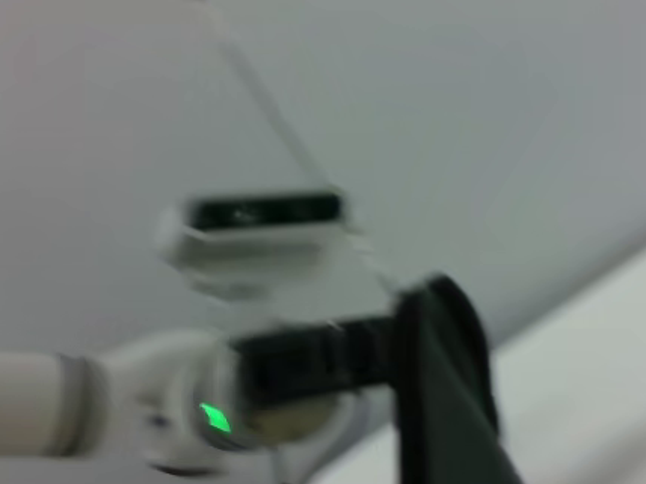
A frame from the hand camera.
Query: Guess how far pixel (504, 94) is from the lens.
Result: Around 29.4 inches.
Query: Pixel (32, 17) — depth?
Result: Around 28.0 inches.
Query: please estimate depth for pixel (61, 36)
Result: Around 28.1 inches.
